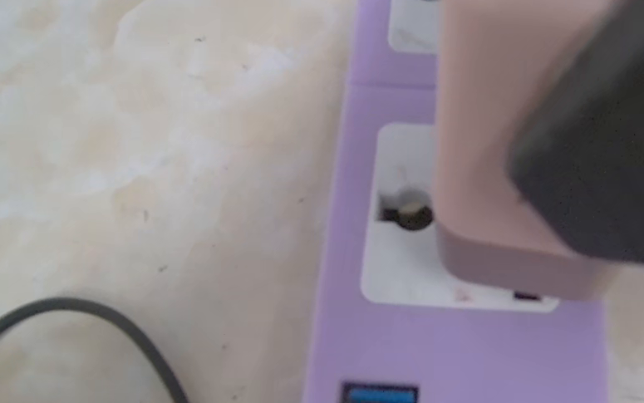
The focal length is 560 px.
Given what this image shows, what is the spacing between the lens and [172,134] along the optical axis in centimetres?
15.6

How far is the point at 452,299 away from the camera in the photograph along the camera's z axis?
3.29 inches

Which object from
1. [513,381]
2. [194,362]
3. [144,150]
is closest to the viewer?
[513,381]

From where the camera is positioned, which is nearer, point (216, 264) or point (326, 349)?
point (326, 349)

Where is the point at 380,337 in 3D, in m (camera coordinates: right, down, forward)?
(0.009, 0.020, 0.083)

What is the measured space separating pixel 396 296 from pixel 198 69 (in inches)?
4.07

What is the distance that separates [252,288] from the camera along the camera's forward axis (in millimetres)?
130

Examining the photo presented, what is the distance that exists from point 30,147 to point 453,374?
130 millimetres

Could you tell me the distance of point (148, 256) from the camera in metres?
0.14

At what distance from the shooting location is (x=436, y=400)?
77 millimetres

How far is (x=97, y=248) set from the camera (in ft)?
0.47

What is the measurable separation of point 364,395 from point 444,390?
1.2cm

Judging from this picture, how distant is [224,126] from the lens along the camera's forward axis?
0.15 meters

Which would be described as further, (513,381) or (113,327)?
(113,327)

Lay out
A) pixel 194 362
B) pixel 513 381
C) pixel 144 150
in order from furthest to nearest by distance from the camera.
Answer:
pixel 144 150, pixel 194 362, pixel 513 381

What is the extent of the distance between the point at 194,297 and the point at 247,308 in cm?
1.3

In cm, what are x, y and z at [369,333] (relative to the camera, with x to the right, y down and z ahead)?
(0.8, 1.9, 8.4)

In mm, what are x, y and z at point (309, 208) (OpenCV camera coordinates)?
(-2, 2, 138)

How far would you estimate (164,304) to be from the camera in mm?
132

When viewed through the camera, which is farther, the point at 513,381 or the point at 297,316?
the point at 297,316

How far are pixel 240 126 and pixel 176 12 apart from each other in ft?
0.15

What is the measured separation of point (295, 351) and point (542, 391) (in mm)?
60

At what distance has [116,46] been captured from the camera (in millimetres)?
175
